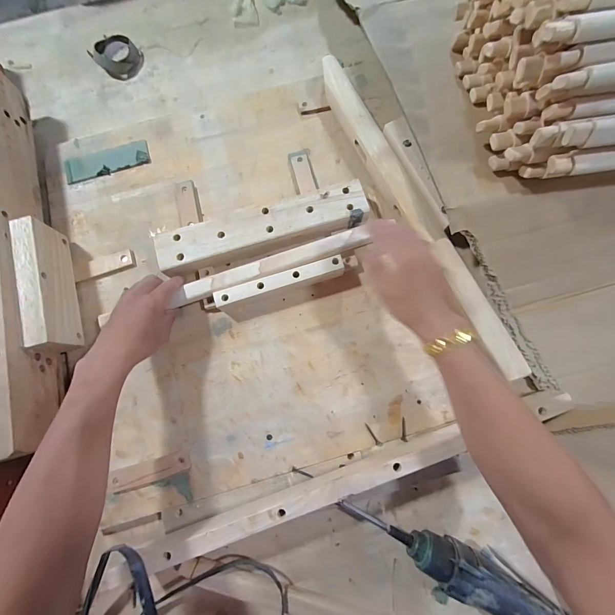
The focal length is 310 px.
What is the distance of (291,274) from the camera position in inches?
16.57

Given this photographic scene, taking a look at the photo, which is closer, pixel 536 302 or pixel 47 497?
pixel 47 497

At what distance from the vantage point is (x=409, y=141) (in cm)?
44.9

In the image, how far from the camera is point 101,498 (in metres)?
0.301

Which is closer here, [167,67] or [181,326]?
[181,326]

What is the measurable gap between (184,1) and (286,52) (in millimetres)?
239

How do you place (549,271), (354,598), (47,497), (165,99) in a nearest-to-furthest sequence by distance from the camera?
(47,497) → (354,598) → (549,271) → (165,99)

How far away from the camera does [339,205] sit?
0.438 m

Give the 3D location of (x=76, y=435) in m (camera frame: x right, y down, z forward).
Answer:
(-0.216, 0.119, 0.288)

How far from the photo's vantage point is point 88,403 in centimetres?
30.4

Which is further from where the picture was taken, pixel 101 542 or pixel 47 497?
pixel 101 542

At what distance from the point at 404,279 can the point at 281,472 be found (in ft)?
0.950

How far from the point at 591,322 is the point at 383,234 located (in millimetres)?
315

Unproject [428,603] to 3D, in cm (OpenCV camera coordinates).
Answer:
(14.9, 36.5, 38.1)

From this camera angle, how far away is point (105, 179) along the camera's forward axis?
50.6 centimetres

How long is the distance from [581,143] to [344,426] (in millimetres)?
420

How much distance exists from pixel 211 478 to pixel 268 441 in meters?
0.086

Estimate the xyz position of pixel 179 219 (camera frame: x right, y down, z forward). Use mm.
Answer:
(-199, -137, 481)

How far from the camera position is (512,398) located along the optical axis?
294 mm

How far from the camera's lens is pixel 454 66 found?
45.5 cm

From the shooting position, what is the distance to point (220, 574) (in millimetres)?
380

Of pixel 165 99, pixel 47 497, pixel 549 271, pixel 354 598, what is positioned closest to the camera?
pixel 47 497

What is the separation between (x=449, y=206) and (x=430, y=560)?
42.3 centimetres
